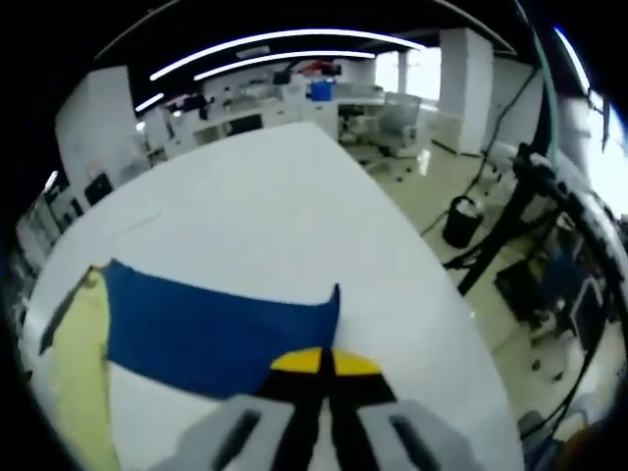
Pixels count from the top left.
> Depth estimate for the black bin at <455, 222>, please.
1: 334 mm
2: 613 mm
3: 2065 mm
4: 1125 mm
4
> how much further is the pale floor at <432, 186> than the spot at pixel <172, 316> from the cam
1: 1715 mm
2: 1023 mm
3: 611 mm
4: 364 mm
1
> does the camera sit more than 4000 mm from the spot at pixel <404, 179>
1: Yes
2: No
2
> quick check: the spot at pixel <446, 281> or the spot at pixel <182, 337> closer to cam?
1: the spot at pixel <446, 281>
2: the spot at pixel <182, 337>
2
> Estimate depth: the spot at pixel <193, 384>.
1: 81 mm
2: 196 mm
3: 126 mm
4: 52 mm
3
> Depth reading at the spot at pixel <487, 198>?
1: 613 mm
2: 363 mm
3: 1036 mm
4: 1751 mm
4
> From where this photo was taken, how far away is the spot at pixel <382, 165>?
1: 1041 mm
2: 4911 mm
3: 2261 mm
3
